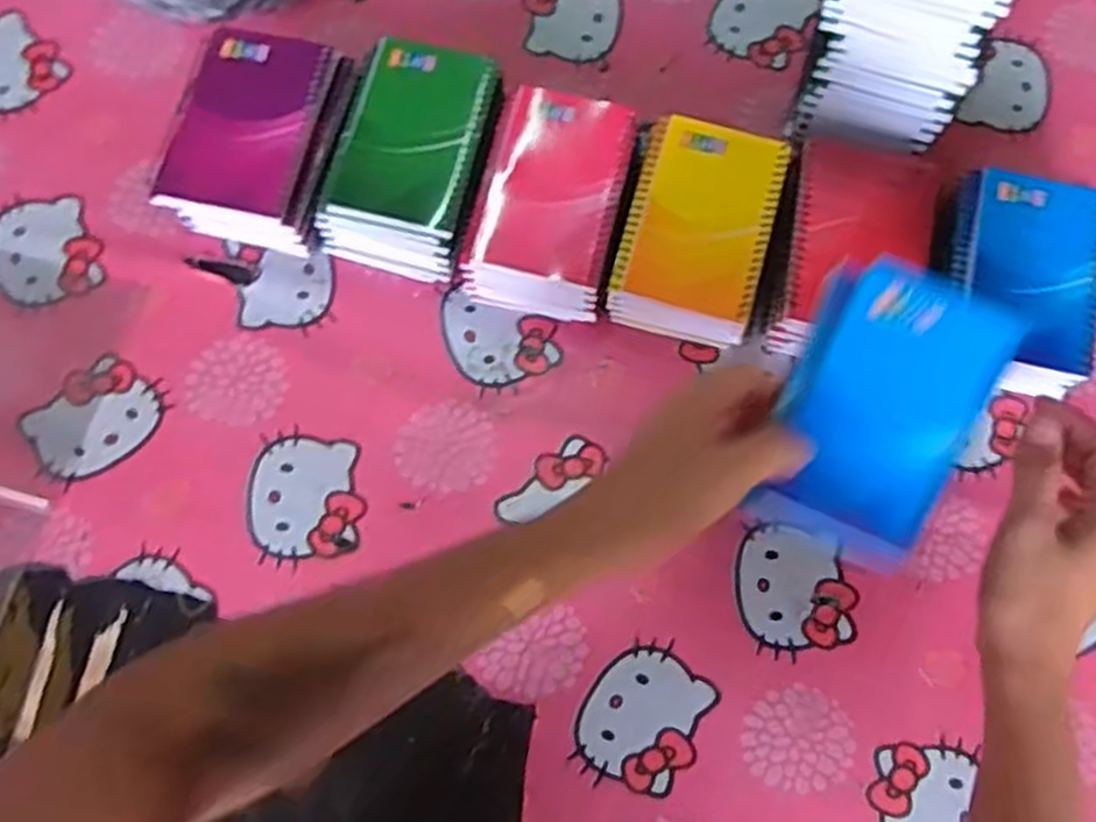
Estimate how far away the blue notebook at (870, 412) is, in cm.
45.0
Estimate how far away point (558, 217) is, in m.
0.571
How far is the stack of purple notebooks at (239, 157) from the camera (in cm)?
60.8
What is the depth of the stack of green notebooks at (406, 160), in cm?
60.6
